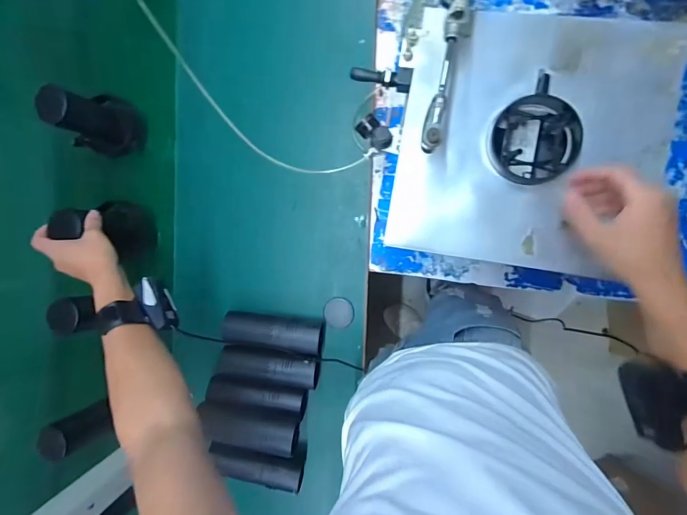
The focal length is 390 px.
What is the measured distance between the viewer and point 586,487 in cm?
28.2

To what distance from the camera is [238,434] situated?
612mm

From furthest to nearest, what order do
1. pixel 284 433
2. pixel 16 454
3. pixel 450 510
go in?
1. pixel 16 454
2. pixel 284 433
3. pixel 450 510

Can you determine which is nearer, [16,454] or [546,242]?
[546,242]

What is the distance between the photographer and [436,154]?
0.502 m

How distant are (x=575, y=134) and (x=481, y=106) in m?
0.112

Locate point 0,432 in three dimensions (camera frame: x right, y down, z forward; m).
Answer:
(-1.121, 0.573, 1.207)

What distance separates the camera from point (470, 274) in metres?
0.641

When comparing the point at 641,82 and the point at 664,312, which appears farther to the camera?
the point at 641,82

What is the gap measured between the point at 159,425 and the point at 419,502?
264 mm

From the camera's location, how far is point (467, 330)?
63.0 cm

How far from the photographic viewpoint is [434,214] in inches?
20.44

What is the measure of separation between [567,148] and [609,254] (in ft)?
0.514

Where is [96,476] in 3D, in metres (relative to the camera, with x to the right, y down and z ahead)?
(-0.320, 0.283, 0.482)

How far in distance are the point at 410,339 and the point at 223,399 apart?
0.324 m

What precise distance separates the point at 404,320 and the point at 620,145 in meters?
0.929

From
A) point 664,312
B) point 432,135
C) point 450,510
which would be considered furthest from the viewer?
point 432,135

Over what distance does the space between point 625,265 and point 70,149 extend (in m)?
0.877

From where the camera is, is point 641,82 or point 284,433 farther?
point 284,433

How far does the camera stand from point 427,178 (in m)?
0.512

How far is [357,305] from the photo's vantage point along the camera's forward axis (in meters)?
0.653

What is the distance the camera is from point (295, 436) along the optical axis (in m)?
0.580

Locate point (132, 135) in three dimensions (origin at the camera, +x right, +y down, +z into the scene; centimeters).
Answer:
(-39.4, -22.8, 70.9)
